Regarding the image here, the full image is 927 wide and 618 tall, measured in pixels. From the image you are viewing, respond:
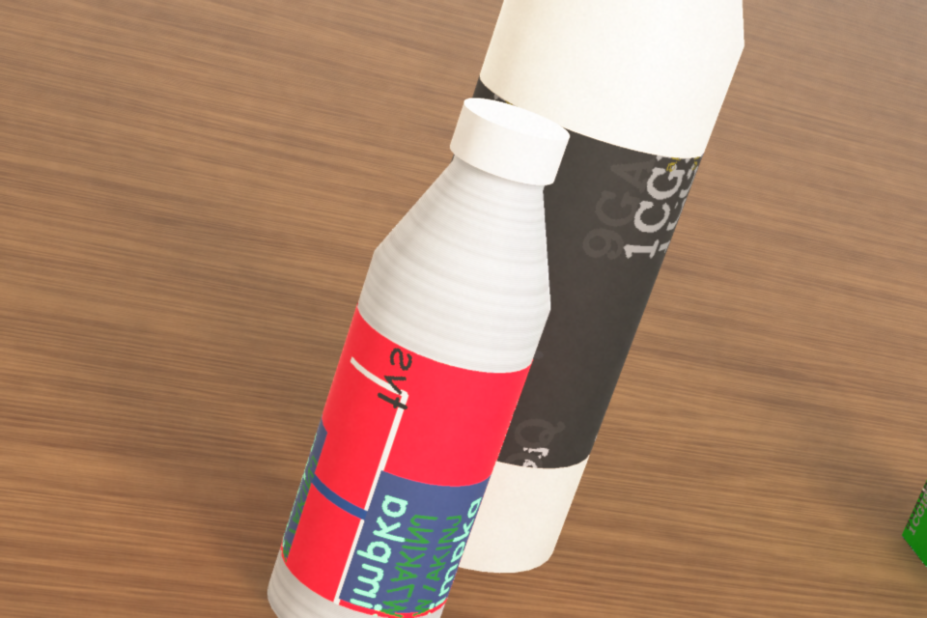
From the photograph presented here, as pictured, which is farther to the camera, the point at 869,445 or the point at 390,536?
the point at 869,445

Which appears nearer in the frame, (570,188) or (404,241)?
(404,241)

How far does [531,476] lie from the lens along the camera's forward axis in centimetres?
55.1

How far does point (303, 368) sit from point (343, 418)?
201 millimetres

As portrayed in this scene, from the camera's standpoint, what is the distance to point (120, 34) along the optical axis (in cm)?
108.1

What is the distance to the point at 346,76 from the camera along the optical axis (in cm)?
117.1

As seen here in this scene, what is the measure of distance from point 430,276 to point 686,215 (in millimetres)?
675

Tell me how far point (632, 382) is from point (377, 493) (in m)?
0.324

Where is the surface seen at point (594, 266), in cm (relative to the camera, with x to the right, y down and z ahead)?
(4.0, -1.3, 52.5)

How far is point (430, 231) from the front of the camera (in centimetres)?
45.6

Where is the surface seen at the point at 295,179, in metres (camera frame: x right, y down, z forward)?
(-0.090, -0.069, 0.908)

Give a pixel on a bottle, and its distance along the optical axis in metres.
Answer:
(426, 381), 0.458 metres

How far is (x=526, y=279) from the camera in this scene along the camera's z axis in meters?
0.458

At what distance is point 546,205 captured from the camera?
517 mm

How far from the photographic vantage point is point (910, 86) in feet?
6.893

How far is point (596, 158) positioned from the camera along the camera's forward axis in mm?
511

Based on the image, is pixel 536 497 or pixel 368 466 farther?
pixel 536 497

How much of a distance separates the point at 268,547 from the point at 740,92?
3.927 feet
